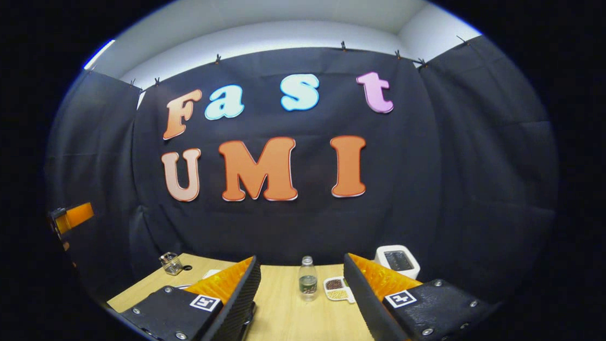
Q1. Quick one: depth of the surface at (x=326, y=68)? Use a full sentence.
A1. From where the picture was taken, the surface at (x=326, y=68) is about 76.9 cm away.

Q2. How far back from the lens is the surface at (x=317, y=52)? Use a full sentence.
A2. From the lens, the surface at (x=317, y=52) is about 76.9 cm away.

Q3. Estimate depth: the surface at (x=381, y=239). Use a full sentence.
A3. In camera coordinates, the surface at (x=381, y=239) has a depth of 79.7 cm.

Q4. What's the distance to the surface at (x=290, y=248) from the camera position? Use a full sentence.
A4. The camera's distance to the surface at (x=290, y=248) comes out to 80.2 cm.

Q5. Between the surface at (x=330, y=134) and the surface at (x=290, y=248), what's the distance? Use a full sentence.
A5. Measured in 3D, the distance from the surface at (x=330, y=134) to the surface at (x=290, y=248) is 66.9 cm.

